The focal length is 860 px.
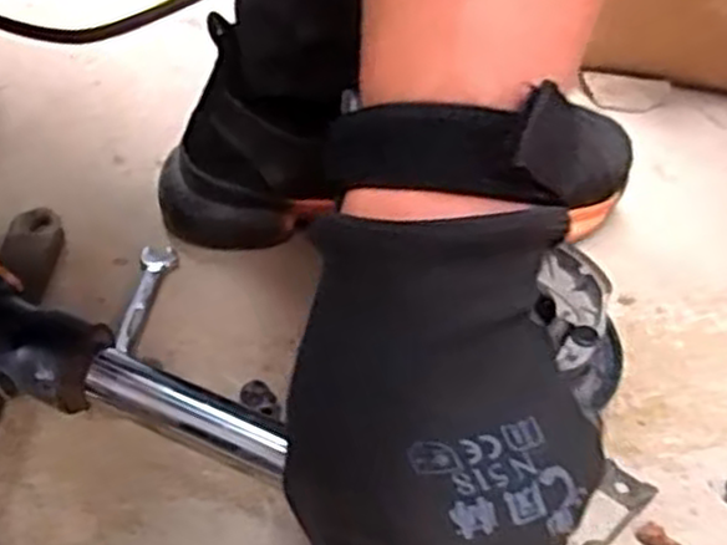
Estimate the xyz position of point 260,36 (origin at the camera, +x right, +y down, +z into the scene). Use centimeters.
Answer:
(-5.1, -11.0, 43.0)

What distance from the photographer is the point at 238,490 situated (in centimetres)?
39.3

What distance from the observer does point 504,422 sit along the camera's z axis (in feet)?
0.797

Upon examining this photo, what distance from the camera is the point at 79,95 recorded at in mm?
639

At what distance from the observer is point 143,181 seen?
0.583 m

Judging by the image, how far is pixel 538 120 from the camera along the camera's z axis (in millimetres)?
230

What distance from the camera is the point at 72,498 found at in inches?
15.00

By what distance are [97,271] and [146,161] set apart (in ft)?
0.395

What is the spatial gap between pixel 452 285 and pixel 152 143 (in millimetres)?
416

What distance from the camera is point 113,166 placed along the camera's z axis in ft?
1.917

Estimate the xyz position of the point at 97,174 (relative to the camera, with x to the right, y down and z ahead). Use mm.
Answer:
(-180, -67, 576)

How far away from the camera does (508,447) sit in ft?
0.789

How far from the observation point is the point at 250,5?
0.428m

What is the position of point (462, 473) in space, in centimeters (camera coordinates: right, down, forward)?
(2.5, 5.4, 23.5)

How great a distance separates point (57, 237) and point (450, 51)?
13.59 inches
